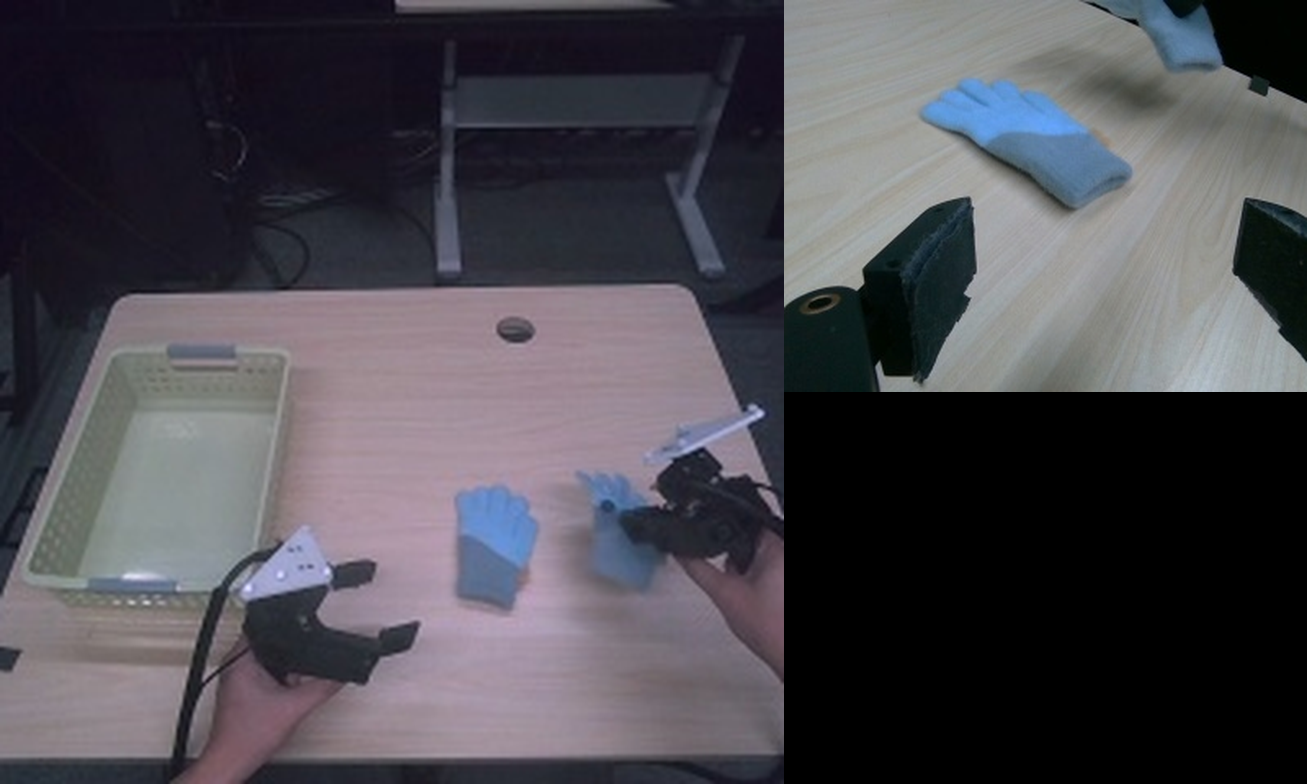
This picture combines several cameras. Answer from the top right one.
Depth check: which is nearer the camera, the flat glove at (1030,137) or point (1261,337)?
Point (1261,337).
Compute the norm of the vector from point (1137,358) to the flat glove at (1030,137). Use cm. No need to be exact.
13cm.
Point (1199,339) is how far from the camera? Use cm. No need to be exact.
16cm.
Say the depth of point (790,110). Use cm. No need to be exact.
22cm.
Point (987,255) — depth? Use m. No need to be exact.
0.17m.
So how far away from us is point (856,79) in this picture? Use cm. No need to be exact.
25cm.
